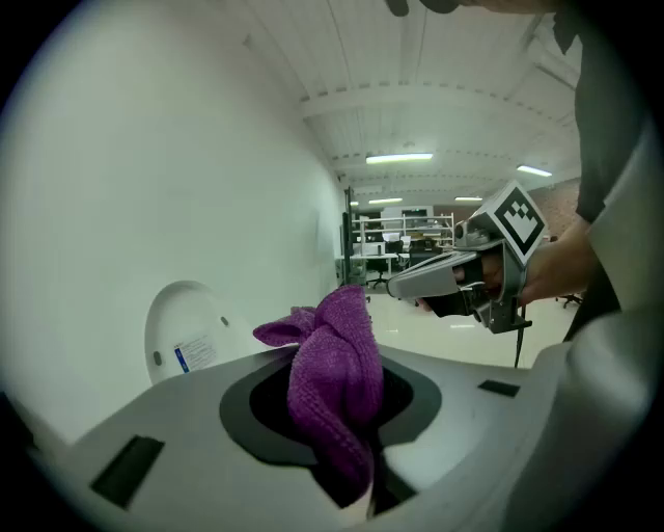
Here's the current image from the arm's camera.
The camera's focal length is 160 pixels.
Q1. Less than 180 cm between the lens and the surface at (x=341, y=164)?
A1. nope

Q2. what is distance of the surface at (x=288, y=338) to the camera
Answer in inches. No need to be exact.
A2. Approximately 4 in.

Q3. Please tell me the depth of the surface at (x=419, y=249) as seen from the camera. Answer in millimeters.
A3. Estimated at 2106 mm.

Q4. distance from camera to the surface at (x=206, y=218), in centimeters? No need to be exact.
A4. 58 cm.

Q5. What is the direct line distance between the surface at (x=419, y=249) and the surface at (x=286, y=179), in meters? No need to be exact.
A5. Roughly 1.95 m.

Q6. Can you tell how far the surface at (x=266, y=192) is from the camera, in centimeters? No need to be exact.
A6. Approximately 103 cm.

